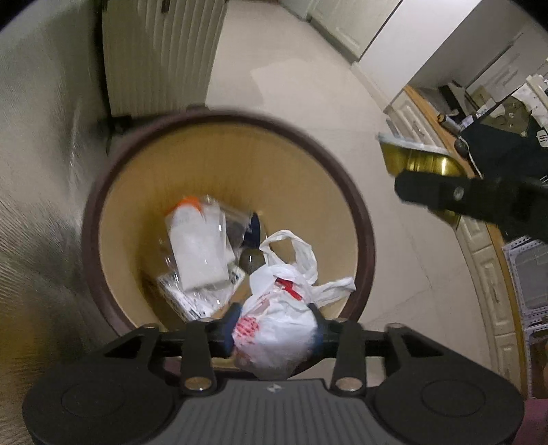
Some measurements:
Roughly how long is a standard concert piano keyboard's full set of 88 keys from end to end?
A full set of 88 piano keys is a little over 1.2 metres long.
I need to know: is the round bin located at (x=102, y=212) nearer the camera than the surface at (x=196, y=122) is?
yes
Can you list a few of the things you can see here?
A round container, crumpled wrappers, black gripper fingers, a pale floor
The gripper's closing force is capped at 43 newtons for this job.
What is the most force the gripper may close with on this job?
The gripper may close with at most 43 newtons.
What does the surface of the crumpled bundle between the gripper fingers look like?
It is wrinkled and whitish, with pinkish-red patches showing.
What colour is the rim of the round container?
Dark brown
